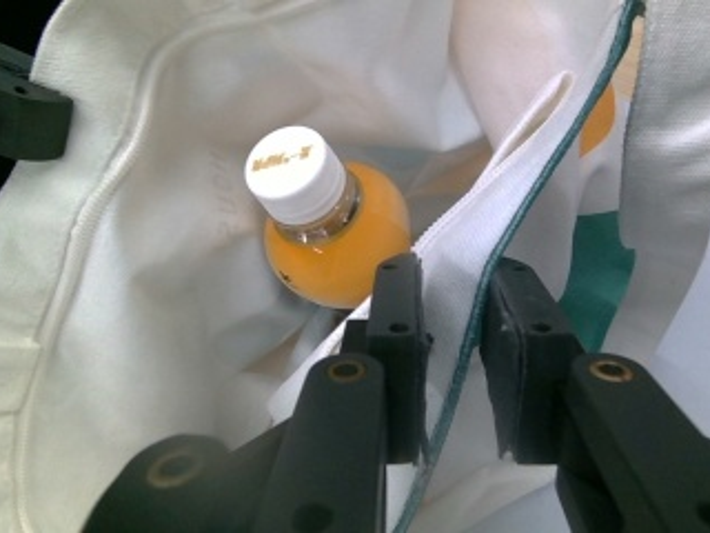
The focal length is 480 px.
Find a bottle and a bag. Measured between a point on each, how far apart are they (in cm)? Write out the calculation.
Bottle: at (322, 223), depth ≈ 16.8 cm
Bag: at (140, 334), depth ≈ 17.8 cm
Gap in the image plane ≈ 8.1 cm
Depth gap = 17.8 - 16.8 = 1.0 cm
Total distance = sqrt(gap in the image plane^2 + depth gap^2) = sqrt(8.1^2 + 1.0^2) = 8.2 cm
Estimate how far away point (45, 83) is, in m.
0.14
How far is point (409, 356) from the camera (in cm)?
7.9
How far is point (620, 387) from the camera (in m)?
0.07
